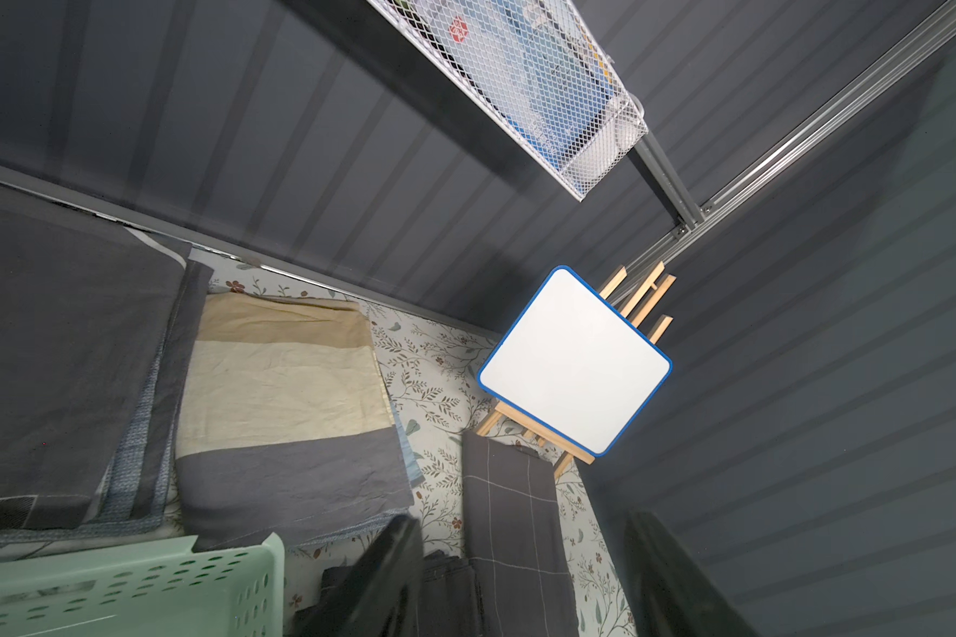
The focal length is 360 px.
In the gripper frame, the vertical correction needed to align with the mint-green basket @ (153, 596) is 19.2 cm down.
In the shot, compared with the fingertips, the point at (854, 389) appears higher.
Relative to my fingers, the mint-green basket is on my left.
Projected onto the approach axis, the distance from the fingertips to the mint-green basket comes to 8.7 cm.
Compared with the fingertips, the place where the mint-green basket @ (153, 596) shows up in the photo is lower.
